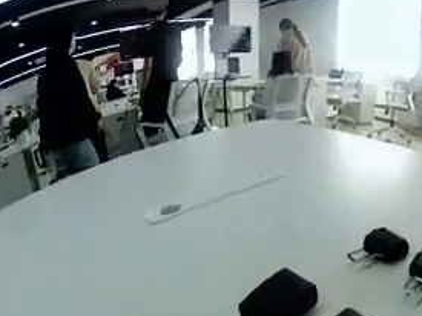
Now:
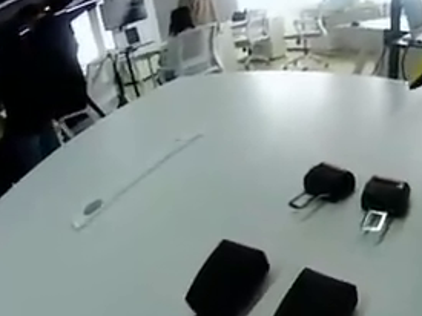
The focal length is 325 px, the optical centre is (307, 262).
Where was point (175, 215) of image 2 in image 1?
[245, 238]
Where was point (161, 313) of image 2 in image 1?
[212, 313]
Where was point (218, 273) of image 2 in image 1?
[272, 294]
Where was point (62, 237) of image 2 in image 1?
[135, 225]
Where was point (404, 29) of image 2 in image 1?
out of view
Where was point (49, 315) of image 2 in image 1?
[107, 285]
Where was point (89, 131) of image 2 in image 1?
[179, 144]
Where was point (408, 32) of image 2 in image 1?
out of view
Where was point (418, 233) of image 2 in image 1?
out of view
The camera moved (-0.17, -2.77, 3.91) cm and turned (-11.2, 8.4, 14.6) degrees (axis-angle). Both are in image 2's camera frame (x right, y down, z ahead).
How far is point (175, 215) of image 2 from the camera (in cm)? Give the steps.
Same point in image 1: (245, 238)
Lens distortion: too large to triangulate
Depth ≈ 37.7 cm
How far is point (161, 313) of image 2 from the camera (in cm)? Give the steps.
Same point in image 1: (212, 313)
Lens distortion: too large to triangulate
Depth ≈ 27.9 cm
